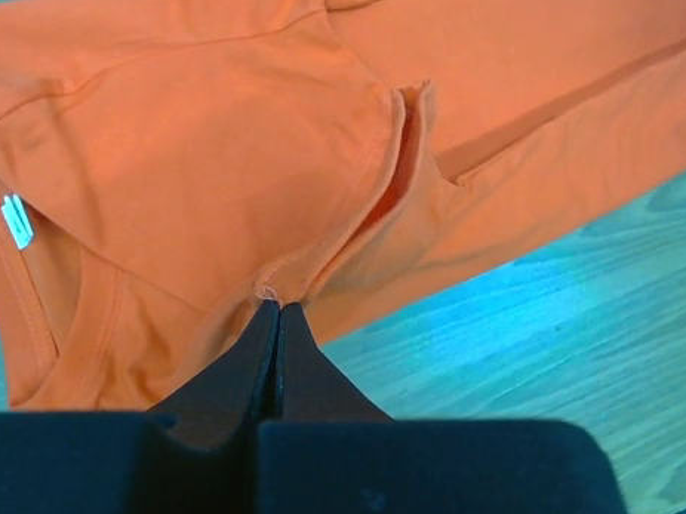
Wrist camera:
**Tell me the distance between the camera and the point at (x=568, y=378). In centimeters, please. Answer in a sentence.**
The estimated depth of the point at (x=568, y=378) from the camera is 36.0 cm.

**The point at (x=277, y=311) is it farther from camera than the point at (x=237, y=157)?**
no

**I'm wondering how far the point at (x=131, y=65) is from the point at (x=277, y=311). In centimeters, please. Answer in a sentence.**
The point at (x=277, y=311) and the point at (x=131, y=65) are 22.8 cm apart.

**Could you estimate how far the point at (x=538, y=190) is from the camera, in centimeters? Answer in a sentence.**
The depth at the point at (x=538, y=190) is 33.5 cm.

